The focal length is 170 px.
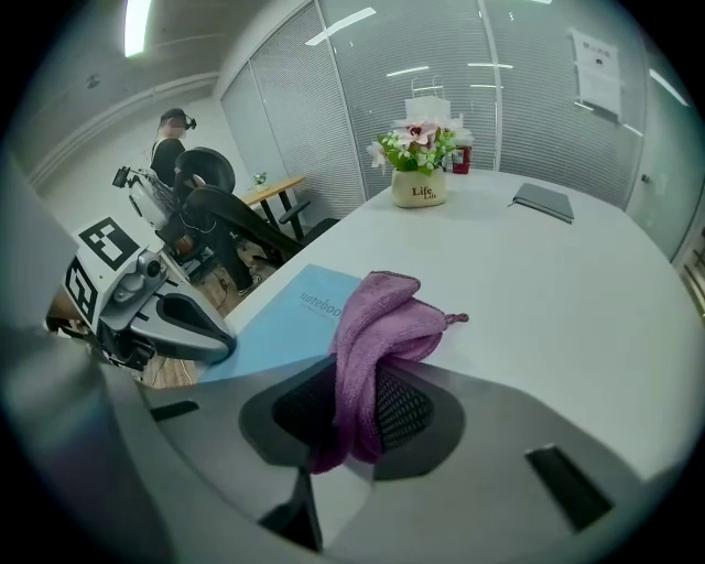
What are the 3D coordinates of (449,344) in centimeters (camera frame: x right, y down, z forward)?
(8.2, 5.8, 12.5)

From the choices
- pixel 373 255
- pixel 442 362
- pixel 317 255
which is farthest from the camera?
pixel 317 255

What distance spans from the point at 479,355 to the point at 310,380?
5.17 inches

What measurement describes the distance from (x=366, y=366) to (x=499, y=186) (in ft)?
2.02

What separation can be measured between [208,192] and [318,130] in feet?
5.30

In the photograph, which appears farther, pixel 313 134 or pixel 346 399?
pixel 313 134

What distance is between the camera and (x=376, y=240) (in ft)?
0.89

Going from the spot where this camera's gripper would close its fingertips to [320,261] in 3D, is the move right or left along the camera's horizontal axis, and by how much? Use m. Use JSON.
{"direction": "left", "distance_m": 0.048}

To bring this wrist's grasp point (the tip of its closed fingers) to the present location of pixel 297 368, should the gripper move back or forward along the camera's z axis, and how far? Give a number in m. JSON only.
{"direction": "back", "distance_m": 0.028}

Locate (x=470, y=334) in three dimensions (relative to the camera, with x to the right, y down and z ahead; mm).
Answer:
(103, 52, 126)

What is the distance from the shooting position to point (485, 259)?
0.19 meters

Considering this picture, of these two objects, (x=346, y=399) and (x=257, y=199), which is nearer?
(x=346, y=399)

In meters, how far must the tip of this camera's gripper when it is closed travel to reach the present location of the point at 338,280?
0.11

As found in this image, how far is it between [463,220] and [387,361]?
296 mm

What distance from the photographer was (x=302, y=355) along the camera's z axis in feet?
0.46

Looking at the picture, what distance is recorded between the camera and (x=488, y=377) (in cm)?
9.6

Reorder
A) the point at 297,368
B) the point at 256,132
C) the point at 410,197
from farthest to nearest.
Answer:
the point at 256,132, the point at 410,197, the point at 297,368

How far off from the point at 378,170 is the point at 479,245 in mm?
1419

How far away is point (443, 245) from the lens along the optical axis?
22.7 centimetres

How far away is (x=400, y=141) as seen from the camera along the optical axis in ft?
0.79

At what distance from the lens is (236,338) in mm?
172

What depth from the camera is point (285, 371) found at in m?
0.07

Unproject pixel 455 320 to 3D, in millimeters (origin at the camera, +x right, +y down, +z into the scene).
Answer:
(94, 41, 138)

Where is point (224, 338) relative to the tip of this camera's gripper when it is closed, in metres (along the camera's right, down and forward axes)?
(-0.134, 0.015, 0.041)

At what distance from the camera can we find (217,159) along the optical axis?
0.960 feet

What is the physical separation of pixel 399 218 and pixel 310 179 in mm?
1865

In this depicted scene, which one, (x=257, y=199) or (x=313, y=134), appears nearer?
(x=257, y=199)
